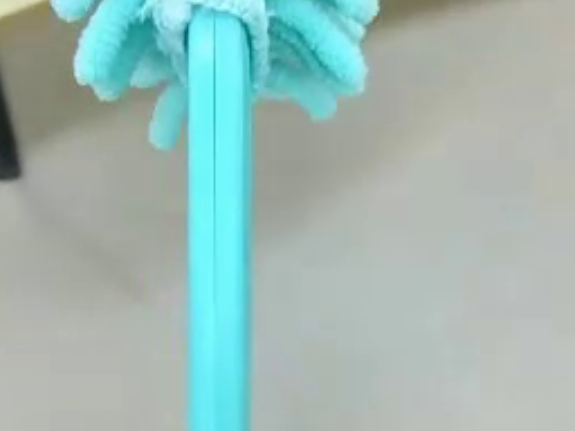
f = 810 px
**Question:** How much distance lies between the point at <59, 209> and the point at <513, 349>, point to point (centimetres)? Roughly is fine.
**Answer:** roughly 25 cm

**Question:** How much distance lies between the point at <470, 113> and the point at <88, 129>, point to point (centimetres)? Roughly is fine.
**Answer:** roughly 20 cm

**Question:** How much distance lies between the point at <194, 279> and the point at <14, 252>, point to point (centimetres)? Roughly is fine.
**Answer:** roughly 32 cm

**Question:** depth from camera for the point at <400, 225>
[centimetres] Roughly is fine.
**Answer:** Estimated at 42 cm.

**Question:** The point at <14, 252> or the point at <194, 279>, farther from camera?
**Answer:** It would be the point at <14, 252>.

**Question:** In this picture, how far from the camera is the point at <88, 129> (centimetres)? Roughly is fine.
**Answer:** I'd estimate 43 cm.

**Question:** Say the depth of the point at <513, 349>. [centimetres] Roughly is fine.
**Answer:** 41 cm from the camera.

